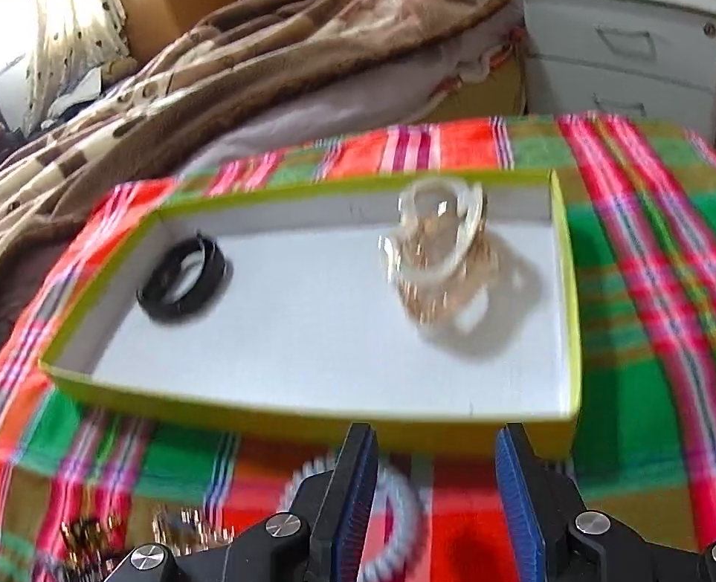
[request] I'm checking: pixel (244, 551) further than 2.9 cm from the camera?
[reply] yes
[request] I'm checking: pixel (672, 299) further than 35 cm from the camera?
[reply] no
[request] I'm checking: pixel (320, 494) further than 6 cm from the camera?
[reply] yes
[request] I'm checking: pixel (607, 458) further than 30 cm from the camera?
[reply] no
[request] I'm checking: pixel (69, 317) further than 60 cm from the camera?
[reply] no
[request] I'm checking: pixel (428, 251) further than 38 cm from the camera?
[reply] no
